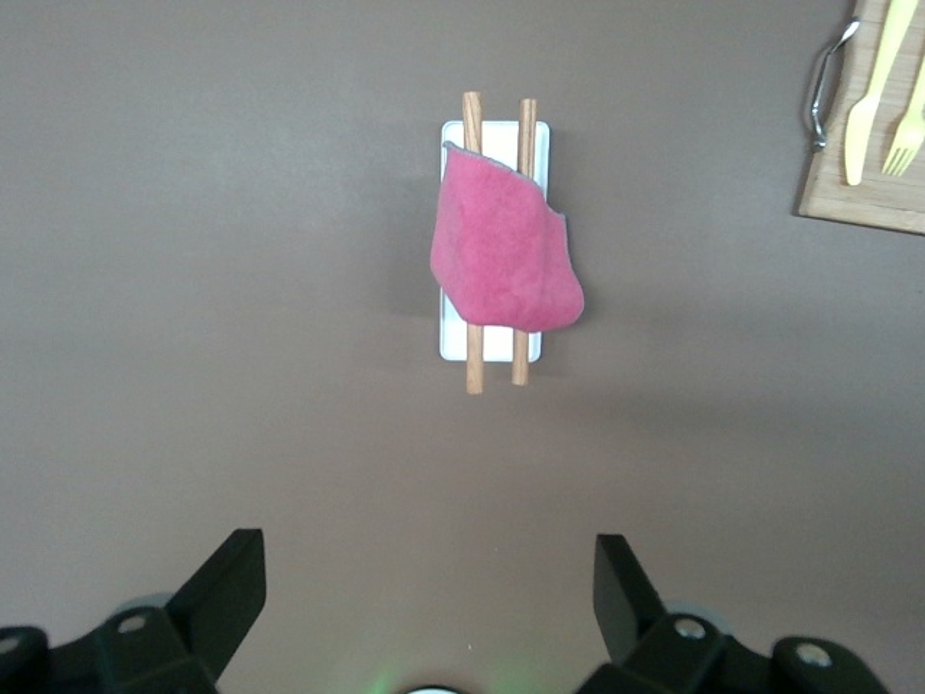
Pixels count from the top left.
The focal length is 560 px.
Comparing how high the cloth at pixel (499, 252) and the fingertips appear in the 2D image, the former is higher.
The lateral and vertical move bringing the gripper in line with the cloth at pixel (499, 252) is 3.6 cm to the right and 11.8 cm up.
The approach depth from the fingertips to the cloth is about 29.9 cm.
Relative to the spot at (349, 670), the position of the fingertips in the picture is higher.
